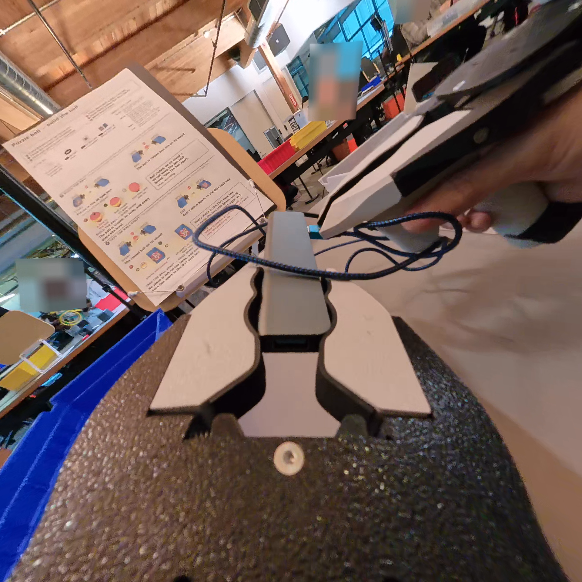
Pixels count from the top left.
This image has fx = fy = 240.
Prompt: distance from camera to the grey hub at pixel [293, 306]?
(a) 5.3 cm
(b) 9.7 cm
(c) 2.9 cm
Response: (b) 9.7 cm

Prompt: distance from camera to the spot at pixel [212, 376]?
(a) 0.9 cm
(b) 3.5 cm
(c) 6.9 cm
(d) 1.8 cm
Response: (c) 6.9 cm

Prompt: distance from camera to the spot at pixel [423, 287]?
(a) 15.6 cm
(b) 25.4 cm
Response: (b) 25.4 cm

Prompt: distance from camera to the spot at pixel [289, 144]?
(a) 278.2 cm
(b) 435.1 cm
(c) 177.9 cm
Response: (c) 177.9 cm

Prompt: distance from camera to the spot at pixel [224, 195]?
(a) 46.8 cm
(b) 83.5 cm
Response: (a) 46.8 cm

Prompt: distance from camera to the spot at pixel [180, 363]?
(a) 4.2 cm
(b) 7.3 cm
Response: (b) 7.3 cm

